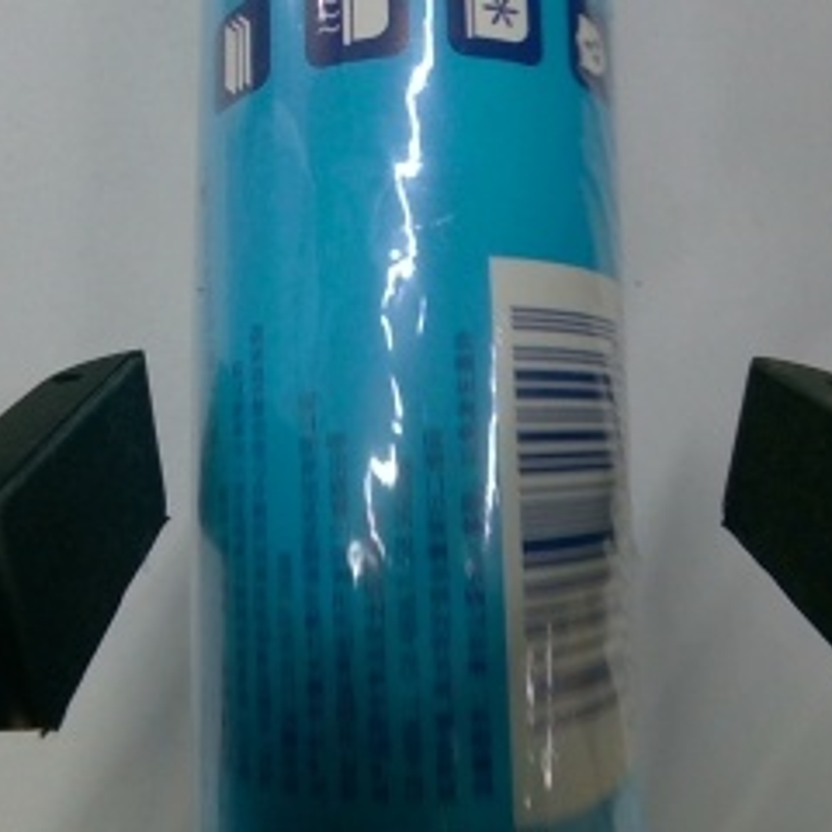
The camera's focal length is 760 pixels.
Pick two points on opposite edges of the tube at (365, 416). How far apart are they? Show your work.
True size ~ 5.1 cm
Opposite edges: (202, 416), (625, 416)
Size in the image = 625 - 202 = 423 px
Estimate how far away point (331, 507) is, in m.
0.082
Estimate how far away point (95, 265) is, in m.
0.136
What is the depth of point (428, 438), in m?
0.081
